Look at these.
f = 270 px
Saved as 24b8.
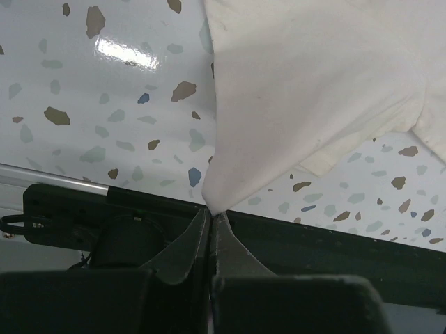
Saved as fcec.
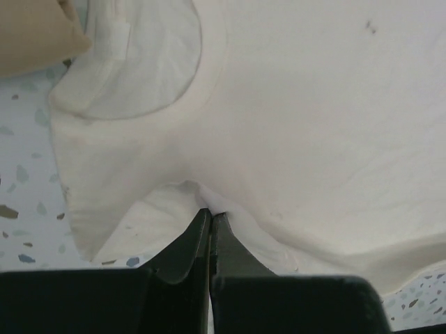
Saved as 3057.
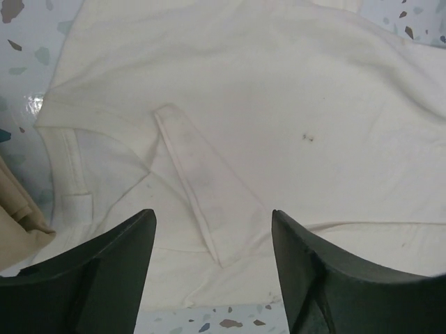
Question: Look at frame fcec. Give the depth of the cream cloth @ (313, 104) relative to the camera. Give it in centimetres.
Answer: 28.8 cm

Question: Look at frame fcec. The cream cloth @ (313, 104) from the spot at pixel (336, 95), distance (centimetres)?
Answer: 2.7 cm

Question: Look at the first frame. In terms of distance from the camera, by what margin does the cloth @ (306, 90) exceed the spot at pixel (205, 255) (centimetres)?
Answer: 12.6 cm

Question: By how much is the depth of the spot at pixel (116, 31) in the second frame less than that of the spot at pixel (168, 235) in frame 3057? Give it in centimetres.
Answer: 6.5 cm

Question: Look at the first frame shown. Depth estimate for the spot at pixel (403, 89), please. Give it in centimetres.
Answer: 21.7 cm

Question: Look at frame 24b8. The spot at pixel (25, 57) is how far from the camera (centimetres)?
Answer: 18.9 cm

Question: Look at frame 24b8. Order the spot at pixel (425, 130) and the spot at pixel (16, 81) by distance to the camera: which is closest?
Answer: the spot at pixel (16, 81)

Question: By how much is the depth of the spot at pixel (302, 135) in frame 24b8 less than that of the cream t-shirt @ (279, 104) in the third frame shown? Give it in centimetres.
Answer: 7.4 cm

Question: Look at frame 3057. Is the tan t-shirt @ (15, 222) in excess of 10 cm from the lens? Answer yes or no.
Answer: yes

